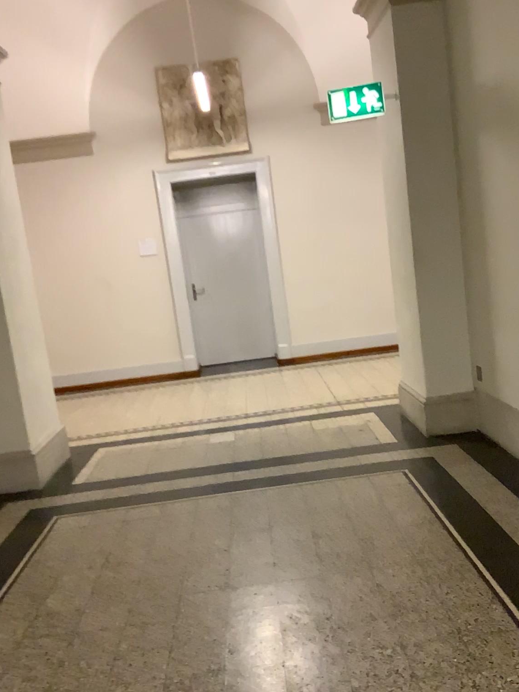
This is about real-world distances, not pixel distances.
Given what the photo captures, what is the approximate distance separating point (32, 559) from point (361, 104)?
344cm

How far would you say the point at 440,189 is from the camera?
187 inches

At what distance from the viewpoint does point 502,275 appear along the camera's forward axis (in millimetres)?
4053

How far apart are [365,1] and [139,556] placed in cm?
369

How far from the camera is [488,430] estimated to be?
4.67 m

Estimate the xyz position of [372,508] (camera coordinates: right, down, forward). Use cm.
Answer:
(57, 82, 365)

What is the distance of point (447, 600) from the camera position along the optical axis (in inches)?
104

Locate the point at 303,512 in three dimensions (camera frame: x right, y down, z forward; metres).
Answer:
(0.23, 0.85, 3.73)

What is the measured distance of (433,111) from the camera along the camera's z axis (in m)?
4.68

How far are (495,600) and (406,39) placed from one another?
11.4 ft

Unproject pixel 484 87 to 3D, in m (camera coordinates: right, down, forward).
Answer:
(1.21, -1.39, 3.94)

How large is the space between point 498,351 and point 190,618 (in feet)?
8.04

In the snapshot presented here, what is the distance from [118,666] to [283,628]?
23.1 inches

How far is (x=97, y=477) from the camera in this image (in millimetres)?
4761

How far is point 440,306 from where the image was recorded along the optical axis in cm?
483

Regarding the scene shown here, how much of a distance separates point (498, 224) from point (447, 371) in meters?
1.18

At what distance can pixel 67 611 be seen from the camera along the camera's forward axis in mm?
2951

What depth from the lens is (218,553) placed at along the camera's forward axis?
3351mm
